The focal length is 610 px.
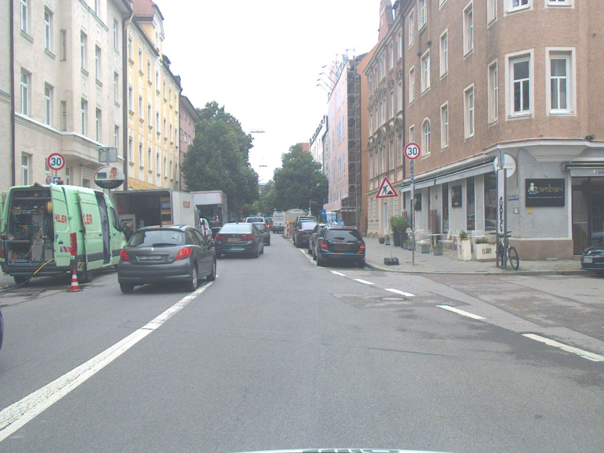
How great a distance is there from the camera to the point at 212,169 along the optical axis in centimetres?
6550

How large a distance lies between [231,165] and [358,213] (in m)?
16.1

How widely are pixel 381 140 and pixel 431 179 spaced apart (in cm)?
1520

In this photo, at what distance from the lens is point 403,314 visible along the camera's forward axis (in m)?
10.4

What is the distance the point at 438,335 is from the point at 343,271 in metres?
11.1

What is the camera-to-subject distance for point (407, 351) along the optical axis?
737 cm

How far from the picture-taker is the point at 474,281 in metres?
15.3

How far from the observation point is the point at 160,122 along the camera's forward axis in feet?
196

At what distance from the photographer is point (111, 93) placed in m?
41.8

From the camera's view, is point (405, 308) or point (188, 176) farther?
point (188, 176)

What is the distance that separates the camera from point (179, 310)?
36.2 feet

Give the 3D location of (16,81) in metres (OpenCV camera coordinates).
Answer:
(-12.29, -5.94, 26.55)

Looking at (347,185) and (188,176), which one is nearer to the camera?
(347,185)

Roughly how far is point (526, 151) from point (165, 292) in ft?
43.6

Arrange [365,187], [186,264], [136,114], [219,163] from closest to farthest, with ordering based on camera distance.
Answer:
[186,264], [136,114], [365,187], [219,163]

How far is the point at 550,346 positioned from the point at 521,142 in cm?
1413

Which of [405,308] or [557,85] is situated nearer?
[405,308]

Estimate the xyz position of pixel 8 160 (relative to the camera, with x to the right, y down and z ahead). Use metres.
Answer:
(-12.24, -2.63, 25.78)

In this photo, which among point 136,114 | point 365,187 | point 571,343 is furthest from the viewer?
point 365,187

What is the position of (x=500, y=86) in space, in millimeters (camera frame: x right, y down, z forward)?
(6947, -4667, 21136)

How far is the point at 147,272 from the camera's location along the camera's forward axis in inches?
523

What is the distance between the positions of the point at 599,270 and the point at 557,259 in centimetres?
349

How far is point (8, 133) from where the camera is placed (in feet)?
84.7
